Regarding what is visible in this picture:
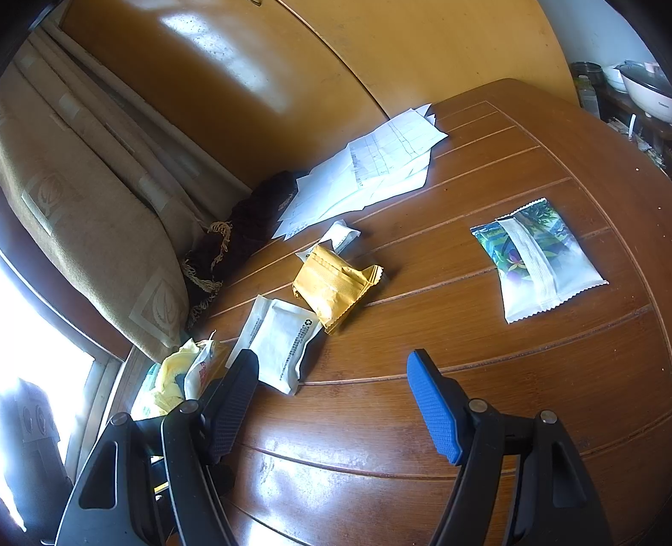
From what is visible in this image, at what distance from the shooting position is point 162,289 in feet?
1.34

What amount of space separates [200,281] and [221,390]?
1.537ft

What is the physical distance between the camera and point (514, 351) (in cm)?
11.5

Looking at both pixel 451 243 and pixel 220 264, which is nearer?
pixel 451 243

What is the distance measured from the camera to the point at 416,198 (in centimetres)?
26.1

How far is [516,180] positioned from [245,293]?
0.38 metres

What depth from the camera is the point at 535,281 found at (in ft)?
0.37

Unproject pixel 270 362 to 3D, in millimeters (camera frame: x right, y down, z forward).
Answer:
(-55, 75, 207)

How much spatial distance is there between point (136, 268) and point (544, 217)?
562 mm

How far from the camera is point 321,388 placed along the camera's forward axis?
0.19 m

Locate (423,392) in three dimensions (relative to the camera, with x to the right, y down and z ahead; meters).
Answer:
(0.035, 0.047, 0.092)

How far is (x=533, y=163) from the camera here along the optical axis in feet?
0.58

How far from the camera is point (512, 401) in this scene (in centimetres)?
10.0

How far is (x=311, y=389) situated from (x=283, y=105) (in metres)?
0.54

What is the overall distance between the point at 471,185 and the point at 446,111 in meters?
0.24

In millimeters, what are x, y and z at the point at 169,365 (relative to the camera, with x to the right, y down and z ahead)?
(-186, 101, 237)

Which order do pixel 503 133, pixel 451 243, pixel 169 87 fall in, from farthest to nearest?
pixel 169 87
pixel 503 133
pixel 451 243

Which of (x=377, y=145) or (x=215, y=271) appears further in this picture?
(x=215, y=271)

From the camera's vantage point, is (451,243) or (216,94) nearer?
(451,243)

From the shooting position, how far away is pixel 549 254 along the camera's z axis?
0.12 metres

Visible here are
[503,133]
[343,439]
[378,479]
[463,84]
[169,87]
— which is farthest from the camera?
[169,87]

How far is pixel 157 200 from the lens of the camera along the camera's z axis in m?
0.43

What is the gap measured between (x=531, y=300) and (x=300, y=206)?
0.42 m
